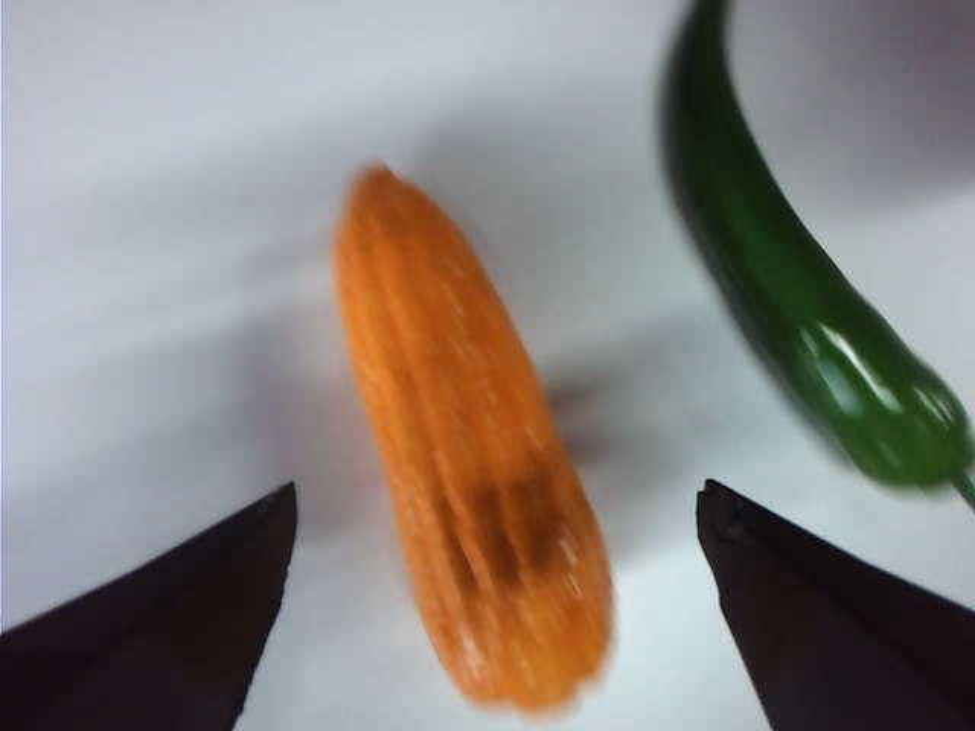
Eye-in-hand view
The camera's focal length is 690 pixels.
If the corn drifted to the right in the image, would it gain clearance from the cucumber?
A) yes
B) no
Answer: B
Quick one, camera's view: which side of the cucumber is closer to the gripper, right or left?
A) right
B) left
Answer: B
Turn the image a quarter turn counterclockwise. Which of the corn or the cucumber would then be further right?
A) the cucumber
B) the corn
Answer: B
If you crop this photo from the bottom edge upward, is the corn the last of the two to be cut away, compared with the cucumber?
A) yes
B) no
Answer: B
